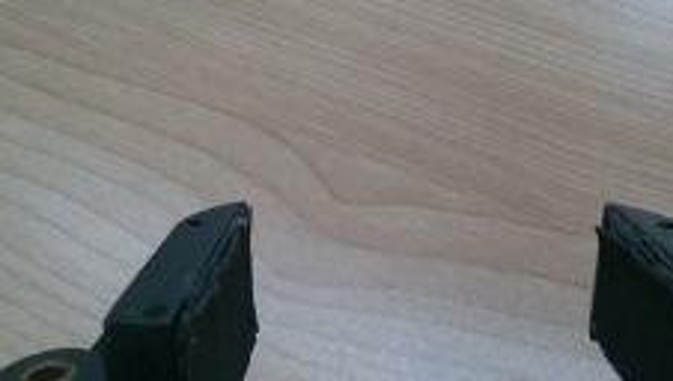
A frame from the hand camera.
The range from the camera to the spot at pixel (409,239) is 16 cm.
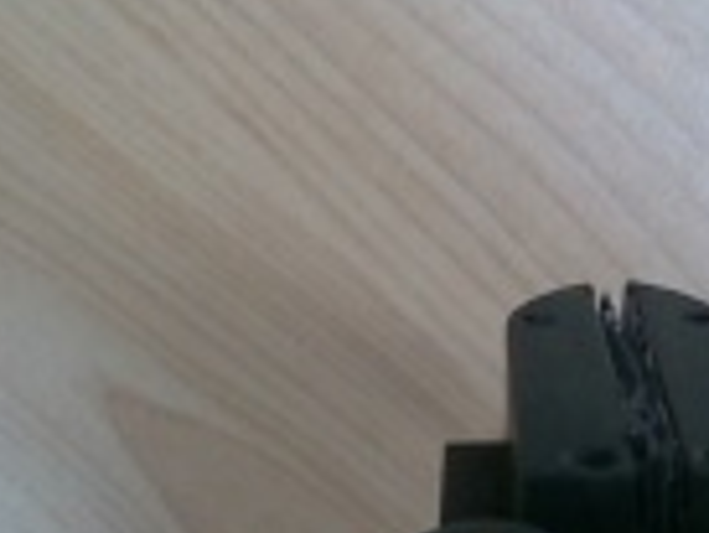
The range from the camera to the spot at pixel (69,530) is 22 cm.
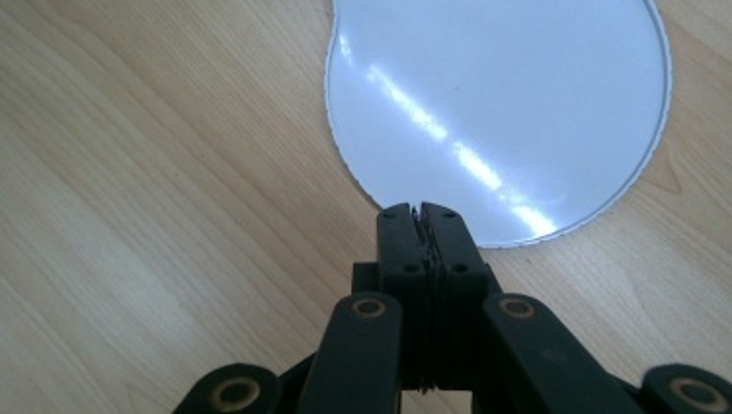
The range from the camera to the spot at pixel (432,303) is 8 cm.
